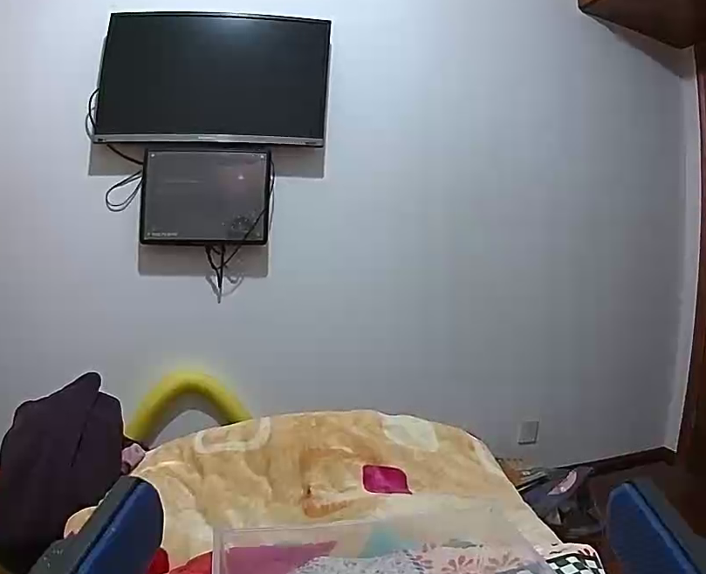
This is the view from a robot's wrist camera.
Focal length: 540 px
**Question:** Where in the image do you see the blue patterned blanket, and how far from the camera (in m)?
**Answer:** No blue patterned blanket in this image.

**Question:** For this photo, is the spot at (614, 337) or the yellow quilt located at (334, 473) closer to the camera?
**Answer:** The yellow quilt located at (334, 473).

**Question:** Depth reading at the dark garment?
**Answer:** 0.834 m.

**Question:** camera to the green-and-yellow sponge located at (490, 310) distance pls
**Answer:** Green-and-yellow sponge not visible.

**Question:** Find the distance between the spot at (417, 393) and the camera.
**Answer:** 1.857 m.

